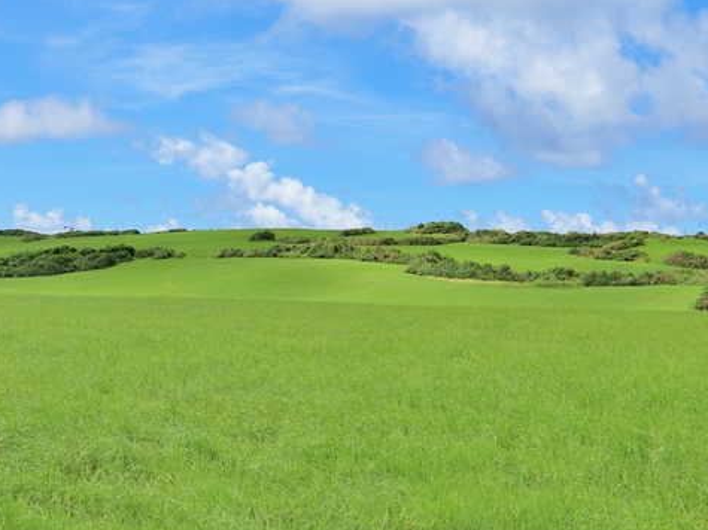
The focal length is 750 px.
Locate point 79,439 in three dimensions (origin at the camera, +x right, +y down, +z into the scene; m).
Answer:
(-3.11, 2.00, 8.01)

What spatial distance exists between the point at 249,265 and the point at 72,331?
1895 inches

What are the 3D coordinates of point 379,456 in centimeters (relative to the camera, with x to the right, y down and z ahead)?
(23, 200, 787)

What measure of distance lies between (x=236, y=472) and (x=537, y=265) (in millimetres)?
60160

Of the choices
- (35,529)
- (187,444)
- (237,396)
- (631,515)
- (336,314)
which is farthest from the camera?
(336,314)

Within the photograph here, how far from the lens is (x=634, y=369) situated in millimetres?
15751

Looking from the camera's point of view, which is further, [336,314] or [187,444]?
[336,314]

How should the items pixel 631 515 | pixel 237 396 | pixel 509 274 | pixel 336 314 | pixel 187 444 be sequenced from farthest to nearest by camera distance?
pixel 509 274
pixel 336 314
pixel 237 396
pixel 187 444
pixel 631 515

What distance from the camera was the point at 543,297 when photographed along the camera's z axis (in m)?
49.2

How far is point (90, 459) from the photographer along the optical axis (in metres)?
7.41

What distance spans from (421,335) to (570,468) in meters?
14.6

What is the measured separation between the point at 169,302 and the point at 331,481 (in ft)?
115

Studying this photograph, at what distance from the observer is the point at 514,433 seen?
953 centimetres

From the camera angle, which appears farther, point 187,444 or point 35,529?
point 187,444

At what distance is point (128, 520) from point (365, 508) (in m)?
1.93

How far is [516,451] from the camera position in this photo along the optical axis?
8454mm

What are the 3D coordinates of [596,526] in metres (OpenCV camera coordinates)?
(1.80, 2.00, 6.03)

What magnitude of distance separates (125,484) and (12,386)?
588cm

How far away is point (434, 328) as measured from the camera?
25874 millimetres

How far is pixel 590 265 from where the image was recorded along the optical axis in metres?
63.3

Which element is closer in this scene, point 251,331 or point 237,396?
point 237,396

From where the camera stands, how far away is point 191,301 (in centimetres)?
4263

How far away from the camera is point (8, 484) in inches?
248
